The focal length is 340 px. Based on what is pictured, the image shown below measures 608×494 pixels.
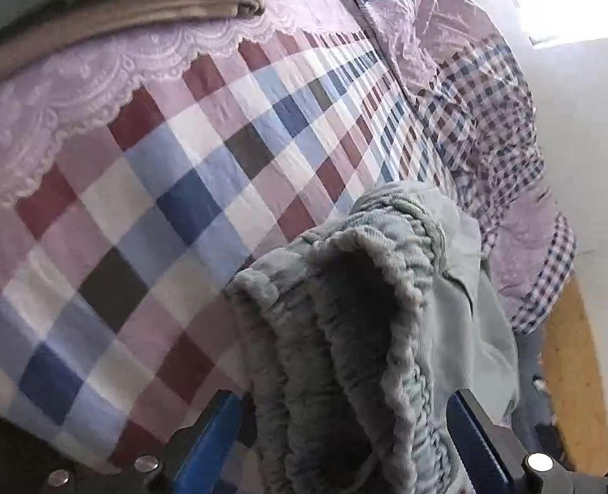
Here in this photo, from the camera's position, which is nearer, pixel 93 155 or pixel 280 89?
pixel 93 155

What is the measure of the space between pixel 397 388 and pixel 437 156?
707 mm

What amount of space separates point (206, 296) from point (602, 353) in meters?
1.613

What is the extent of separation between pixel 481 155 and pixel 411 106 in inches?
12.42

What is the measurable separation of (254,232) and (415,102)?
0.619m

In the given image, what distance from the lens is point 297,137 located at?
206 mm

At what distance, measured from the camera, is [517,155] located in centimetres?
91.5

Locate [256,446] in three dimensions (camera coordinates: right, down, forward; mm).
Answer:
(-25, 92, 136)

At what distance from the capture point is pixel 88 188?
0.107 metres

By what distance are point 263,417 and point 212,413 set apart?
0.188 ft

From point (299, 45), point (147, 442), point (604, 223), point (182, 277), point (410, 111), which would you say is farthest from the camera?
point (604, 223)

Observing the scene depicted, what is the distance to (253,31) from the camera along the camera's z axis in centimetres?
19.8

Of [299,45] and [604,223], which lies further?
[604,223]

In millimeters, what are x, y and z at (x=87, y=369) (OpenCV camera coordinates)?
(-78, 39, 95)

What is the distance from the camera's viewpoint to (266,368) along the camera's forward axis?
0.139 metres

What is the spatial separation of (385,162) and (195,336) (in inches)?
11.44

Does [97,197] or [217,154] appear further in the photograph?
[217,154]

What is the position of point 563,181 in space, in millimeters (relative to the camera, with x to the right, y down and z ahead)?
(1222, -384, 1244)

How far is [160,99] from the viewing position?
129mm

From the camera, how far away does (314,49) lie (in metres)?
0.286

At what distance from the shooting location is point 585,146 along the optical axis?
1.095 meters

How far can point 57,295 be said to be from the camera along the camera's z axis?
0.310 ft

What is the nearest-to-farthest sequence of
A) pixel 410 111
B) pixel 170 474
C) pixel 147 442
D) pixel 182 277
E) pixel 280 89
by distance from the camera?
pixel 170 474 < pixel 147 442 < pixel 182 277 < pixel 280 89 < pixel 410 111
